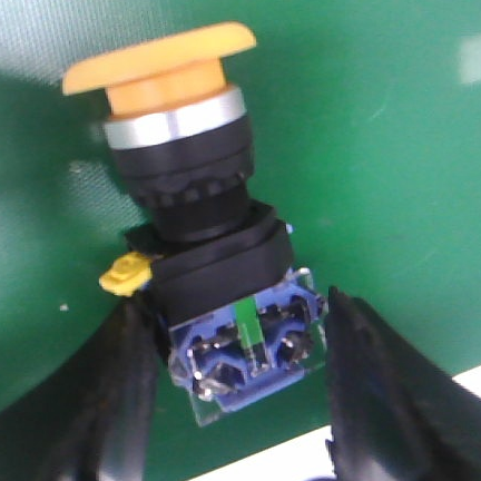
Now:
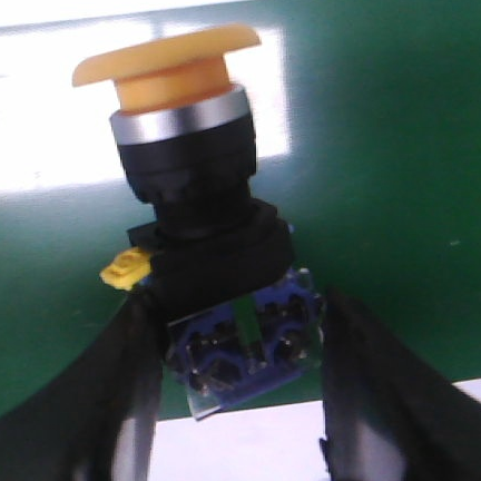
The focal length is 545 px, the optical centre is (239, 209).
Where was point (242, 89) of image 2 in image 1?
moved
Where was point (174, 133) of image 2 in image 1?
moved
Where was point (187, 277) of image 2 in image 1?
moved
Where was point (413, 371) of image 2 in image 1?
on the gripper
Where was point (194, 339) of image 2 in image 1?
moved
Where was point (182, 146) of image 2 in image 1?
moved
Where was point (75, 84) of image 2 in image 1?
moved
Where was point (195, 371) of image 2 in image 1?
moved
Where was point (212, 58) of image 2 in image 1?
moved
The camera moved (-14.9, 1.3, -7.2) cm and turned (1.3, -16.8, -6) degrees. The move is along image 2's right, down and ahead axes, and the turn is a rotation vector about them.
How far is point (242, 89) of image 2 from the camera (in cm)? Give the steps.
Match in image 1: it moved, so can't triangulate
Depth by eye ~ 10.7 cm
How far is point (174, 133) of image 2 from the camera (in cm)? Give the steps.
Match in image 1: it moved, so can't triangulate
Depth by eye ~ 10.1 cm
